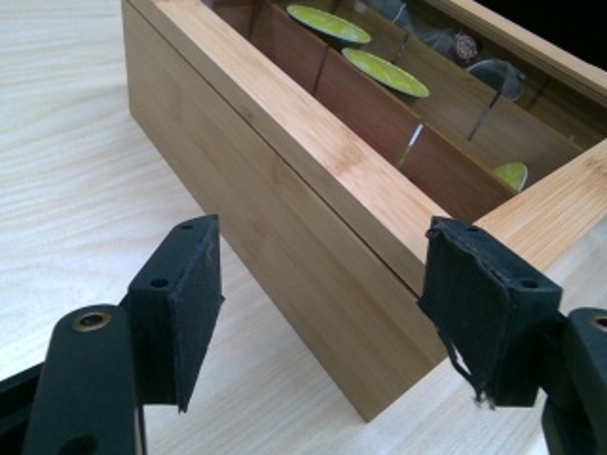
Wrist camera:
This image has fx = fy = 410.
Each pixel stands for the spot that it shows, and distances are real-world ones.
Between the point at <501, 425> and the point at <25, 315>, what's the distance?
About 20.9cm
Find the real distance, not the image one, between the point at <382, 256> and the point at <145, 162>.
About 16.8cm
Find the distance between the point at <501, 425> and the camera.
About 18.4cm
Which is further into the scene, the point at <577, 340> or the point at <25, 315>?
The point at <25, 315>
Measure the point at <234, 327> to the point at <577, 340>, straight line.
About 14.3cm
